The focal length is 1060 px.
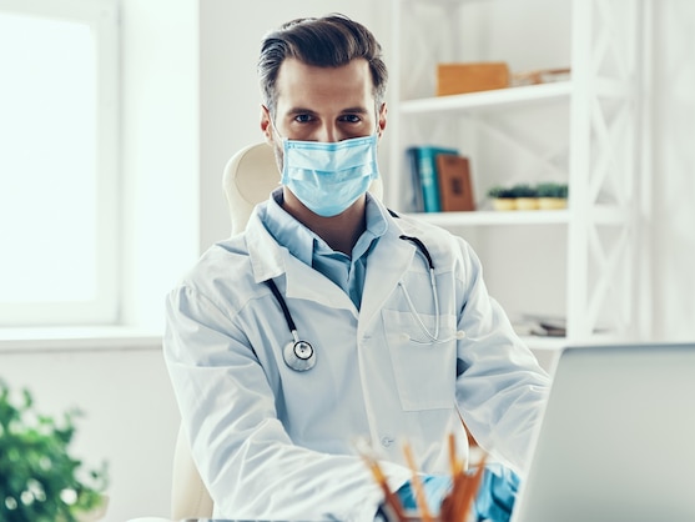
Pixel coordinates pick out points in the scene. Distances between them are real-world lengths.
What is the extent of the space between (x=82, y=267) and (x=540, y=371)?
1909mm

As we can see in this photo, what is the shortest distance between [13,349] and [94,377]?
0.23 m

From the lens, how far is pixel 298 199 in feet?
5.77

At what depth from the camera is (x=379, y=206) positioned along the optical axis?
178 centimetres

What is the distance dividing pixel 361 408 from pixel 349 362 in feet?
0.24

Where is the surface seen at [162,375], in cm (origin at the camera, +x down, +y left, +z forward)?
(31, 50, 290)

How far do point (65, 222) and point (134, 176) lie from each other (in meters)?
0.25

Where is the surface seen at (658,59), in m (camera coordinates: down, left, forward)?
(-0.56, -0.87, 2.96)

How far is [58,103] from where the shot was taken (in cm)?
317

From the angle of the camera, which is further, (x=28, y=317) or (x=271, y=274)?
(x=28, y=317)

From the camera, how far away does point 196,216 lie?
2982 mm

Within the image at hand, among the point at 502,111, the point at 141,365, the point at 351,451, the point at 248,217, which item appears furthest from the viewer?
the point at 502,111

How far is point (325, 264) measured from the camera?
170cm

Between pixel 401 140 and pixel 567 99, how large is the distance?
0.56 m

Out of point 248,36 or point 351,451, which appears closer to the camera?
point 351,451

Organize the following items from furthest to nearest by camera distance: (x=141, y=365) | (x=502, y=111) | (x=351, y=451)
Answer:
1. (x=502, y=111)
2. (x=141, y=365)
3. (x=351, y=451)

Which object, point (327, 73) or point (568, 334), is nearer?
point (327, 73)

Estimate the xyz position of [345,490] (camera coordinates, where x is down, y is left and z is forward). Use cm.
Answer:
(24, 0, 111)

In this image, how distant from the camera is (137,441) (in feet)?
9.36

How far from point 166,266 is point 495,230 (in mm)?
1069

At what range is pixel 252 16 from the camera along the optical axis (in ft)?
10.3

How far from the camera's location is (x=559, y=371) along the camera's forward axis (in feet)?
2.60

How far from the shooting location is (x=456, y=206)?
3.33m
